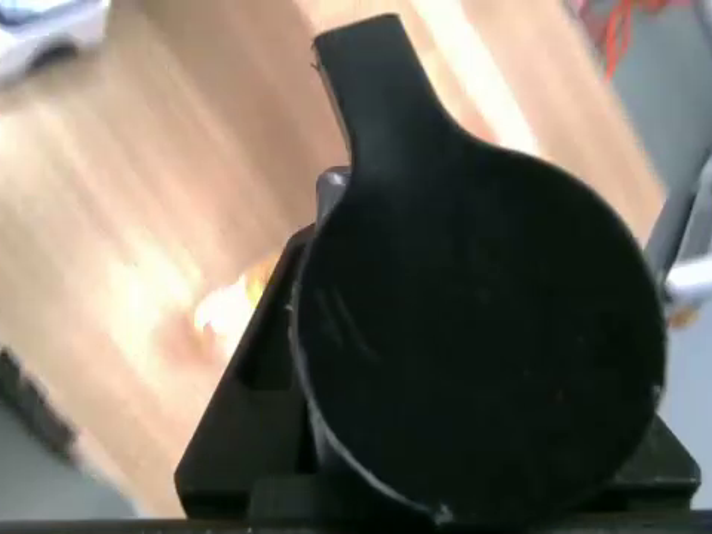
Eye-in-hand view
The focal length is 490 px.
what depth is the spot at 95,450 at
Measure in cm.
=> 38.1 centimeters.
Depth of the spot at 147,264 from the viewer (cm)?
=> 44.4 centimeters.
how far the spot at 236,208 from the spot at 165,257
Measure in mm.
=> 97 millimeters.
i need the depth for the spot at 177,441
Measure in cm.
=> 42.0 centimeters.
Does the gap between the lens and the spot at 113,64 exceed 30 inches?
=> No.
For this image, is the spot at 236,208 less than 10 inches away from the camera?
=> No.
